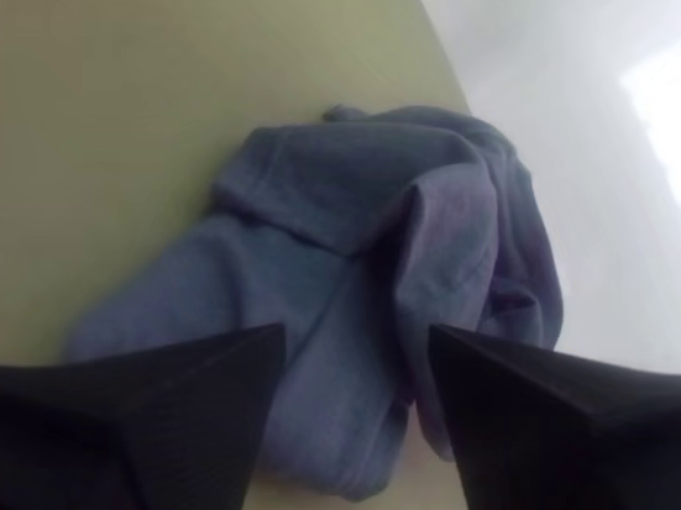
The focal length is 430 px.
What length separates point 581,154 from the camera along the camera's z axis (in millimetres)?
493

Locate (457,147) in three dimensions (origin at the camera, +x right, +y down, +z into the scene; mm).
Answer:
(58, -53, 199)

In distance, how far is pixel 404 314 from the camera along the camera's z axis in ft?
0.514

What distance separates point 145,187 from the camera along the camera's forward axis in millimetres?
189

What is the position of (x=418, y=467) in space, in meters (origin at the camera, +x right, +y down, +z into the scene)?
(0.047, 0.135, 0.242)

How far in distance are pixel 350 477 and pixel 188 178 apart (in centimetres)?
16.2

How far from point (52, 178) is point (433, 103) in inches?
15.25

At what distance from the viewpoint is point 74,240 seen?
15.9 centimetres

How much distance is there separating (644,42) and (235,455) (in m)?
0.636

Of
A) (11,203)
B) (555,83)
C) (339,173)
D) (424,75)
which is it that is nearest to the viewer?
(11,203)

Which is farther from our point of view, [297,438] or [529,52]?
[529,52]

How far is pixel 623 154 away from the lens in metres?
0.449

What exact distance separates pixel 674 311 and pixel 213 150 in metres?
0.522

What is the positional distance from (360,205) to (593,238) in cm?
42.6

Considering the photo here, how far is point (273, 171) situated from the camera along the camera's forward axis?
20.1 cm

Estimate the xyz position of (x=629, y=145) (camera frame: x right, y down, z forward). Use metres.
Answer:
(0.372, -0.137, 0.442)

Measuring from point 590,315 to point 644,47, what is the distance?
375 millimetres

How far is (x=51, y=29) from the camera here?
170mm

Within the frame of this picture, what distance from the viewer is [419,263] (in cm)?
15.9

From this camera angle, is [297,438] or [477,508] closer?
[477,508]

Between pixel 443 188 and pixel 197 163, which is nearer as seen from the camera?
pixel 443 188

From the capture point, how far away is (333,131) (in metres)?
0.207

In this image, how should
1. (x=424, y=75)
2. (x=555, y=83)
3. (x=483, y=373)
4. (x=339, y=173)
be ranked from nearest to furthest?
(x=483, y=373) → (x=339, y=173) → (x=424, y=75) → (x=555, y=83)
